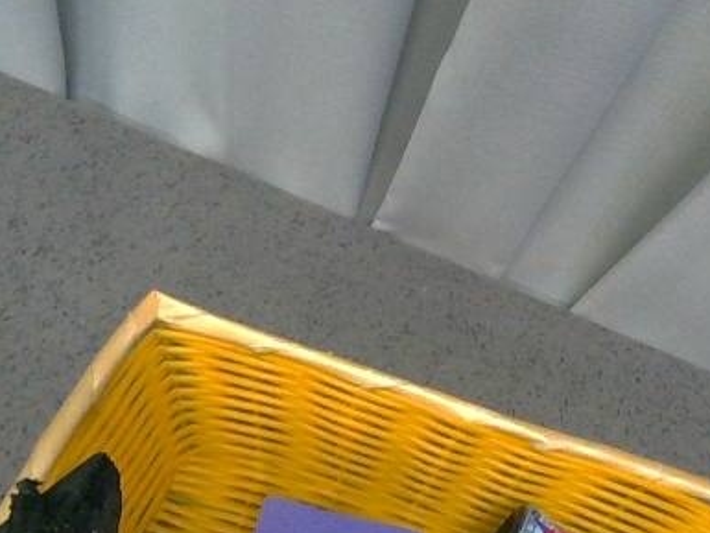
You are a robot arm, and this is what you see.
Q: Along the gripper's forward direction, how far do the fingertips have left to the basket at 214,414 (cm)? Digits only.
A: 18.1
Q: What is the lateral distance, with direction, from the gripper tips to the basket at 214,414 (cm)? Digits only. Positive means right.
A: -6.9
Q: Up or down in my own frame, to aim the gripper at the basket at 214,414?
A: down
